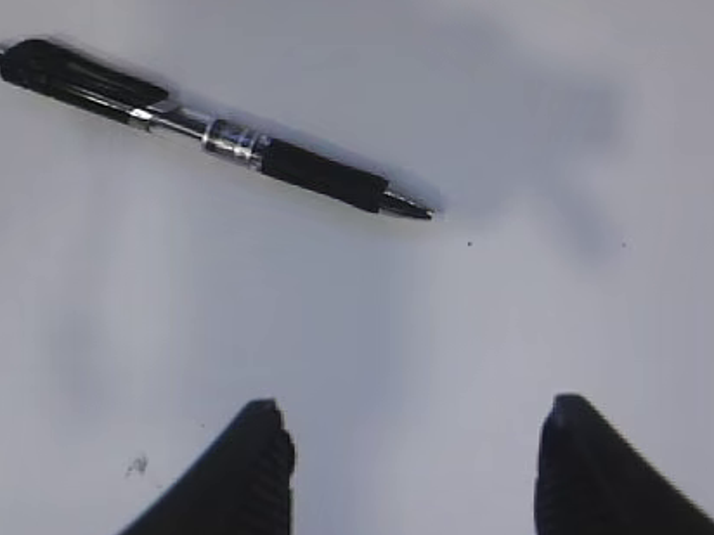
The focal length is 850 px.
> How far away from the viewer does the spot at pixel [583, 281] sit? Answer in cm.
Roughly 25.9 centimetres.
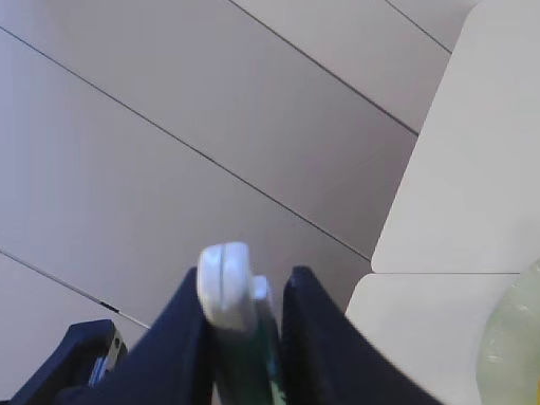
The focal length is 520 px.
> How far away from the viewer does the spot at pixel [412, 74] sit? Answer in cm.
Roughly 133.5 centimetres.
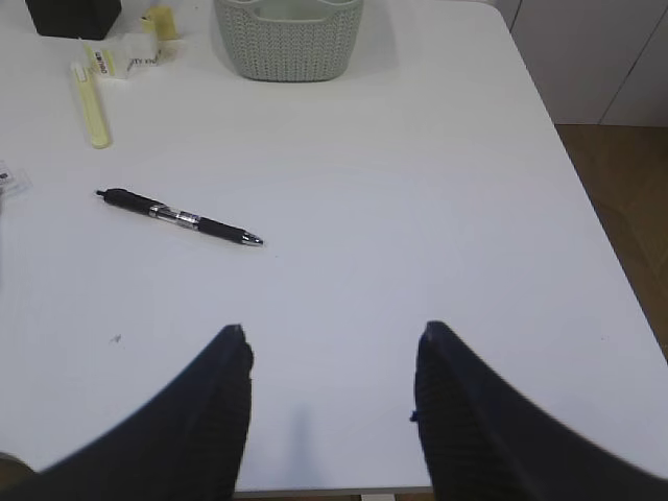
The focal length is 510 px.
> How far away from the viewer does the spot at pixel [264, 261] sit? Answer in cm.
Roughly 40.5 centimetres.
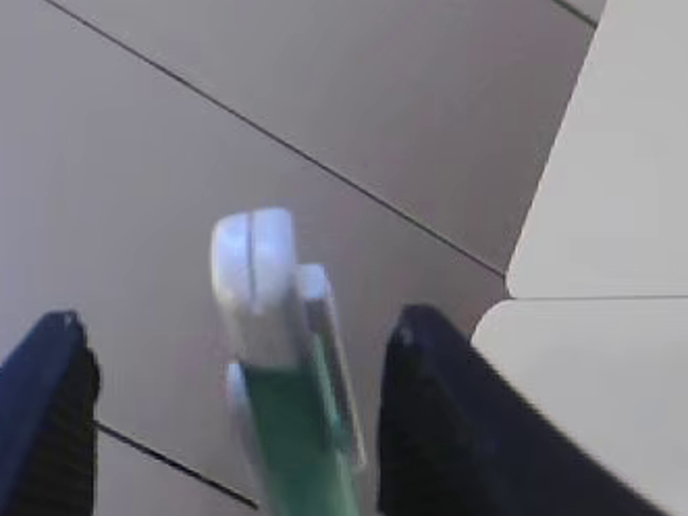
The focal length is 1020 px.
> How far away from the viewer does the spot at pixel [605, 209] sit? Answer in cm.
Roughly 81.7 centimetres.
